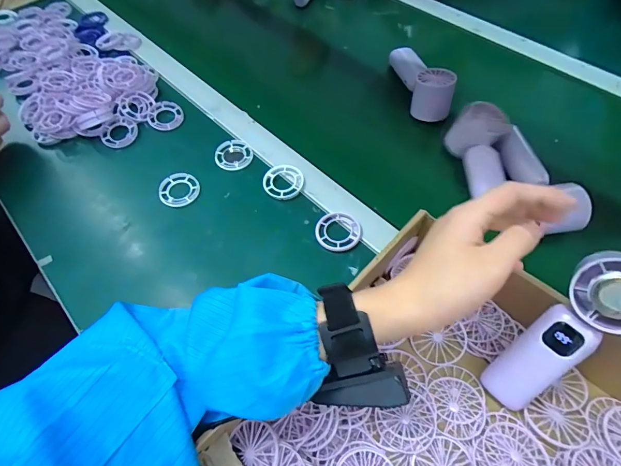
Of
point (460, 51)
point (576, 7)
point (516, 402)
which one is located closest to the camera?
point (516, 402)

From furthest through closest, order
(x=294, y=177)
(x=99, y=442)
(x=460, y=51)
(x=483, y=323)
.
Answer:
1. (x=460, y=51)
2. (x=294, y=177)
3. (x=483, y=323)
4. (x=99, y=442)

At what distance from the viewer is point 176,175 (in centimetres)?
51.6

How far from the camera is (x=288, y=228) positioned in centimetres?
46.8

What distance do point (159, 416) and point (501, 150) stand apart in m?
0.48

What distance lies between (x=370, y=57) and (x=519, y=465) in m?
0.84

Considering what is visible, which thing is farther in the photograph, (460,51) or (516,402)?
(460,51)

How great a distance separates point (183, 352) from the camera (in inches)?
10.28

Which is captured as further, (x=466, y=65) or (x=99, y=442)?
(x=466, y=65)

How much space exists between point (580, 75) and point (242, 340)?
26.92 inches

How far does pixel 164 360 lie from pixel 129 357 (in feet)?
0.08

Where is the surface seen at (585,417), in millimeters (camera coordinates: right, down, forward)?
(238, 161, 342)

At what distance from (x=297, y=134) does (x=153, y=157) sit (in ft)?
2.27

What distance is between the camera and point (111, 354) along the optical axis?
243mm

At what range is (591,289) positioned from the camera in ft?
0.96

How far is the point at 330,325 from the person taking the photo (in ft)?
0.85

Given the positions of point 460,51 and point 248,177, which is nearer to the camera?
point 248,177

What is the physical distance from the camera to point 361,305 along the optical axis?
267mm

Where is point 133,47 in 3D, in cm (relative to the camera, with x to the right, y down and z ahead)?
(-34.1, -35.4, 70.9)

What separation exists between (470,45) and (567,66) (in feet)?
2.15

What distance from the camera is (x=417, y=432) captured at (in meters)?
0.33

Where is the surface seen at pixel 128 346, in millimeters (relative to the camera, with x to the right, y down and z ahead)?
(-126, 78, 255)

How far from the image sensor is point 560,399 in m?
0.35
